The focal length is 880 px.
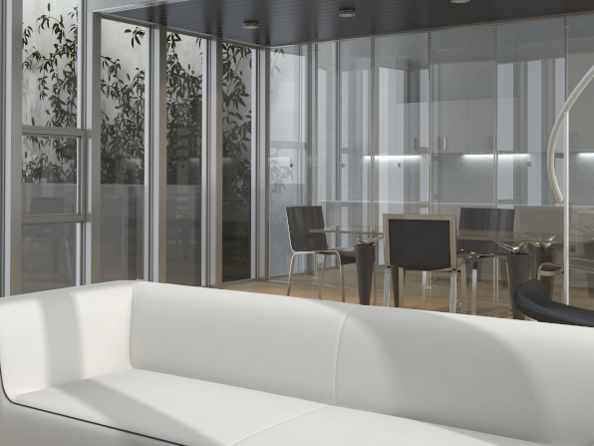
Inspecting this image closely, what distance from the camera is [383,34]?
9.27 meters

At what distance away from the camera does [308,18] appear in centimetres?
830

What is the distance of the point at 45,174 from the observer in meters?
7.54

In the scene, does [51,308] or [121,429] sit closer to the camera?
[121,429]

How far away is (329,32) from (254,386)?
20.5 ft

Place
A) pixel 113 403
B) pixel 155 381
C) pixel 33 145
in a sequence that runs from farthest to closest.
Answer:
pixel 33 145 > pixel 155 381 > pixel 113 403

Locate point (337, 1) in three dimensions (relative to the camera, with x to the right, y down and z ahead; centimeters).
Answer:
(35, -189, 751)

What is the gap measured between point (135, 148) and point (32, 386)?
5322 millimetres

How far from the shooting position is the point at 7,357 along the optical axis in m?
3.28

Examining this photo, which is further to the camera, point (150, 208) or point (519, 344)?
point (150, 208)

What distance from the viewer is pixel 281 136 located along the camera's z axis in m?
10.0

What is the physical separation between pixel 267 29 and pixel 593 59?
10.1 feet

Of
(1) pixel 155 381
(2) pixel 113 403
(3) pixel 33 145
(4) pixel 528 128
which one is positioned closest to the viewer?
(2) pixel 113 403

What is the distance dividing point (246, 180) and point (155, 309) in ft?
20.8

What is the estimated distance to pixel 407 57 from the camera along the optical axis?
9141mm

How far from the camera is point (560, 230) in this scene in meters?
8.38

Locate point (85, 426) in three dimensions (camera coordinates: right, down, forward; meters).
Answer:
(-0.72, 0.69, 3.01)

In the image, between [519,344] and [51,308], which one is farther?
[51,308]

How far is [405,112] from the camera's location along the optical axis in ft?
30.1

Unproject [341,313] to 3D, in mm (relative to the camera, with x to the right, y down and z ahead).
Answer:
(161, 334, 3333)

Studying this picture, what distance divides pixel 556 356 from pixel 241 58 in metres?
7.51

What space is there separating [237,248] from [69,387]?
659 cm

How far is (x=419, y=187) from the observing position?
29.9 feet
